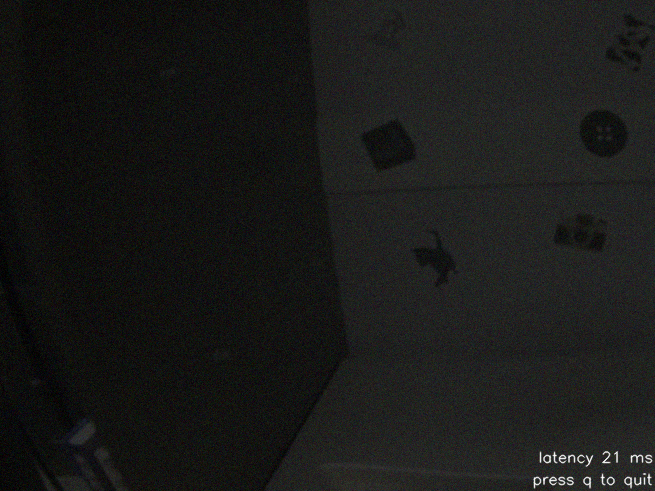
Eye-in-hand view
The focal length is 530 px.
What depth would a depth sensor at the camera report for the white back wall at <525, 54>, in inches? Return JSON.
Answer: {"result_in": 15}
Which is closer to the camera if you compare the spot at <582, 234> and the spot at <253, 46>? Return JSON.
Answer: {"result": "spot at <253, 46>"}
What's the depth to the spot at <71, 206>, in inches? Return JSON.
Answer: {"result_in": 8}
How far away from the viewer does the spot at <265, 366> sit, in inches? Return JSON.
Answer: {"result_in": 13}
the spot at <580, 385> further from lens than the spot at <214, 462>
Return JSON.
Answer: {"result": true}
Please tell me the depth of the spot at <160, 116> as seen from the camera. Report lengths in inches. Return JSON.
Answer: {"result_in": 10}
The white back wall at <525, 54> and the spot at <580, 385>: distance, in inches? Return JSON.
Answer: {"result_in": 12}
